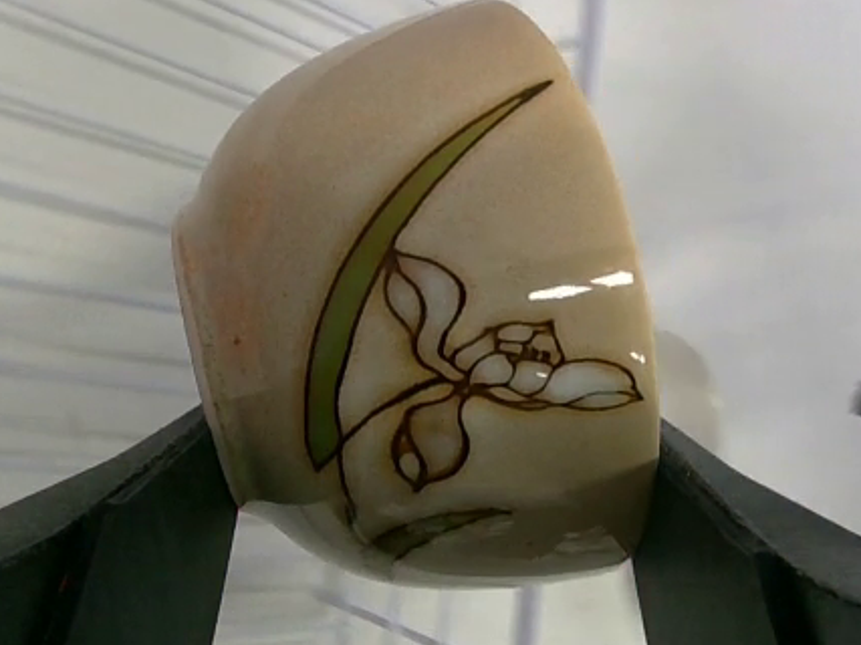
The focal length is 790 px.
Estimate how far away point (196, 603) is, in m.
0.119
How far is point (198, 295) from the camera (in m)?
0.118
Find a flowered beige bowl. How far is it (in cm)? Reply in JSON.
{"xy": [414, 287], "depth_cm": 11.0}
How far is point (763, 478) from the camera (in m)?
0.585
